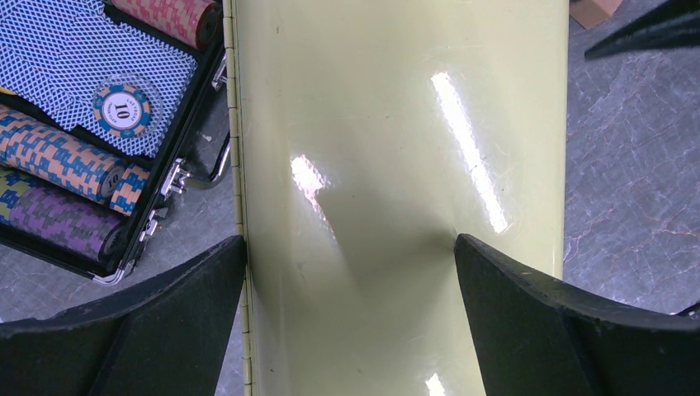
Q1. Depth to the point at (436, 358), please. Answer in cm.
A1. 14.3

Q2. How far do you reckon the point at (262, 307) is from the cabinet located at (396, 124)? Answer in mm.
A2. 85

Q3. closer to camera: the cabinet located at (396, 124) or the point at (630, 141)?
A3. cabinet located at (396, 124)

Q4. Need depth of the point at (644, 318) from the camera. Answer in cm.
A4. 6.4

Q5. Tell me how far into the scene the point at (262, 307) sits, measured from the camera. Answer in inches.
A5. 5.3

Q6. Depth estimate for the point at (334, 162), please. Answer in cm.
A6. 12.9

